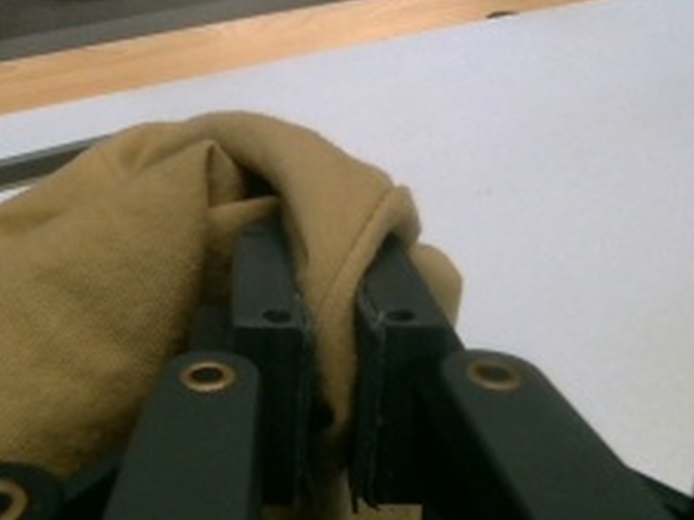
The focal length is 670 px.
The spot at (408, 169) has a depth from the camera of 0.427 m.
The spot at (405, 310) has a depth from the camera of 0.083 m.
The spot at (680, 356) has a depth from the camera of 0.361 m.
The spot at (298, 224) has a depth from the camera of 0.098 m.
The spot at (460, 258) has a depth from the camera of 0.383 m.
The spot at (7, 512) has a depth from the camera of 0.058 m.
